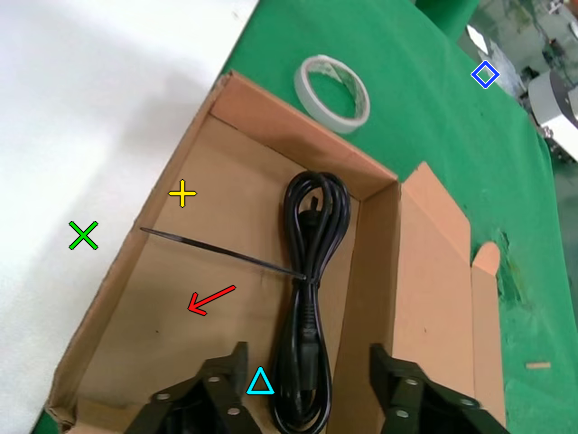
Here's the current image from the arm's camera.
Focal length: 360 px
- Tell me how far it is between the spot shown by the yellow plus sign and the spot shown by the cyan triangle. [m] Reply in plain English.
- Close to 0.146 m.
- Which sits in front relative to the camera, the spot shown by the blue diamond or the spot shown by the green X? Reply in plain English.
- The spot shown by the green X is the nearer one.
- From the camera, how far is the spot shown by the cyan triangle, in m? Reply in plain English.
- It's 0.247 m away.
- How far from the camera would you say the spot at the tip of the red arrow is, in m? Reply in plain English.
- It's roughly 0.238 m from the lens.
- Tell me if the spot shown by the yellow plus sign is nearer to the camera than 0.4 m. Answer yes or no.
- Yes
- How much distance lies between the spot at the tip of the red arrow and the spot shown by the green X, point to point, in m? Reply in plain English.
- About 0.081 m, straight-line.
